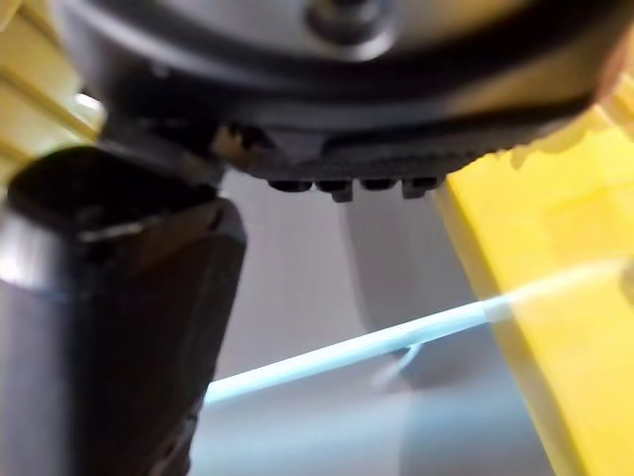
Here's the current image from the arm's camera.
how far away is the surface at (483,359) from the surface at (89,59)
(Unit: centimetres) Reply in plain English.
A straight line from the surface at (89,59) to the surface at (483,359) would be 16.9 centimeters long.
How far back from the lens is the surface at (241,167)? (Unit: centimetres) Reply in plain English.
The distance between the lens and the surface at (241,167) is 6.8 centimeters.
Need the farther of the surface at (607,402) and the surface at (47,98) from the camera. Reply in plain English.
Of the surface at (607,402) and the surface at (47,98), the more distant from the viewpoint is the surface at (47,98).
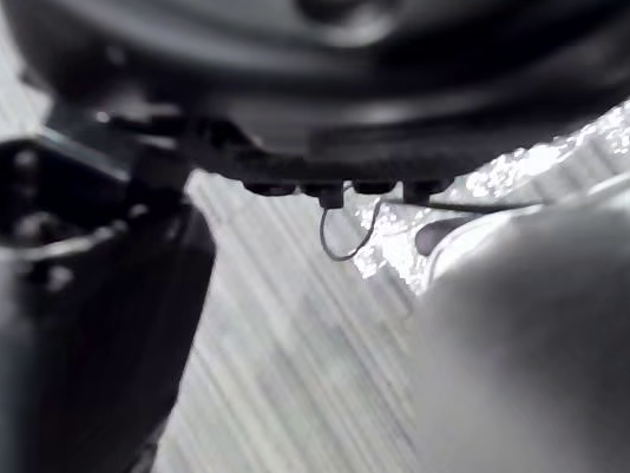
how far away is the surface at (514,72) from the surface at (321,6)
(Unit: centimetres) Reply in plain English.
A straight line from the surface at (321,6) to the surface at (514,72) would be 2.3 centimeters long.
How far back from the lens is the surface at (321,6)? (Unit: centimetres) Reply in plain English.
The distance between the lens and the surface at (321,6) is 3.9 centimeters.
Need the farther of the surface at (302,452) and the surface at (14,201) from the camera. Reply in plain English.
Of the surface at (302,452) and the surface at (14,201), the more distant from the viewpoint is the surface at (302,452).
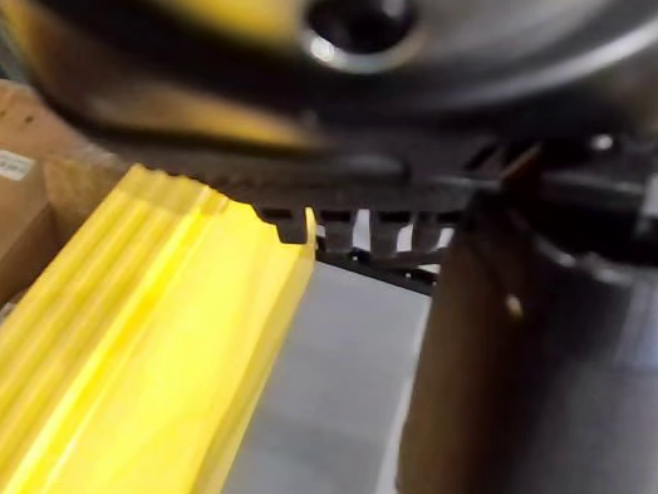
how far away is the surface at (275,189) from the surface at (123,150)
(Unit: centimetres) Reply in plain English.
A straight line from the surface at (123,150) to the surface at (275,189) would be 2.4 centimeters long.
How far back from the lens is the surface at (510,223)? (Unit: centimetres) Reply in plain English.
The distance between the lens and the surface at (510,223) is 4.9 centimeters.
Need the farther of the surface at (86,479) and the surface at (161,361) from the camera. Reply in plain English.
Of the surface at (86,479) and the surface at (161,361), the more distant from the viewpoint is the surface at (161,361).
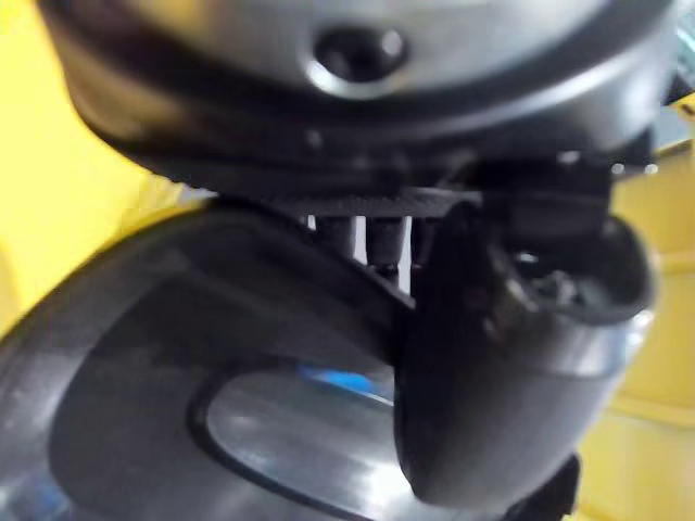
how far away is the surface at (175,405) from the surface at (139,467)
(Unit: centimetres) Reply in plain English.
A straight line from the surface at (139,467) to the surface at (175,405) would be 2.4 centimeters long.
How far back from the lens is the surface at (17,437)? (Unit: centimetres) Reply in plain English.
The distance between the lens and the surface at (17,437) is 7.9 centimeters.
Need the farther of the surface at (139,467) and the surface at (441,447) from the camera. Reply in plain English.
Of the surface at (139,467) and the surface at (441,447), the more distant from the viewpoint is the surface at (139,467).
